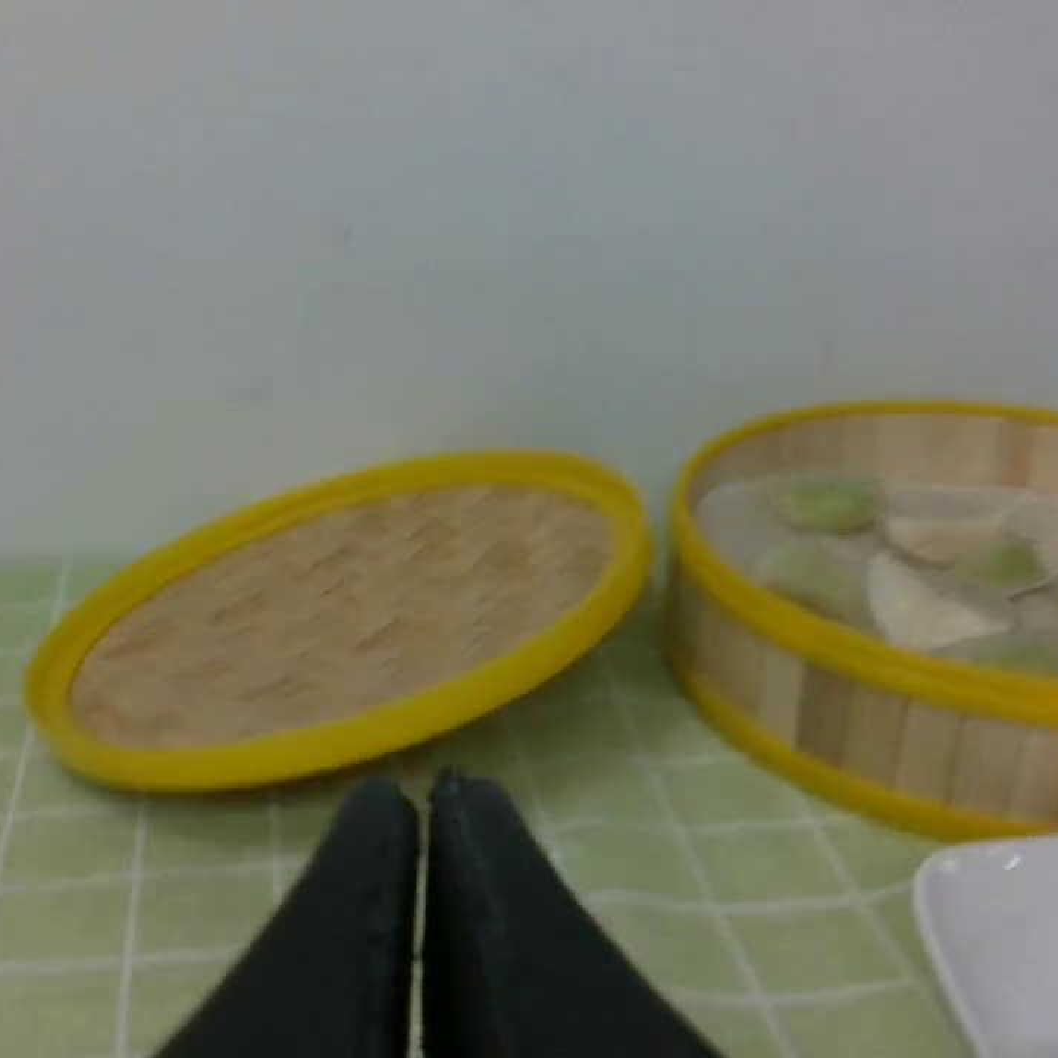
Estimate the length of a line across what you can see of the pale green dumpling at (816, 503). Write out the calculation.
True span: about 5.1 cm
Opposite edges: (769, 503), (879, 503)
Apparent span = 879 - 769 = 110 px
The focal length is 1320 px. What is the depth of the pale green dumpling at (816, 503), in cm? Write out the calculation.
Distance from the camera = focal length * true span / apparent span = 1320 * 5.1 / 110 = 61.2 cm
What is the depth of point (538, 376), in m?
0.641
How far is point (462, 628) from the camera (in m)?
0.524
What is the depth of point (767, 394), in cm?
65.6
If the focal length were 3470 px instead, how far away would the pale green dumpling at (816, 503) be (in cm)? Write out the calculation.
Distance from the camera = focal length * true span / apparent span = 3470 * 5.1 / 110 = 160.9 cm
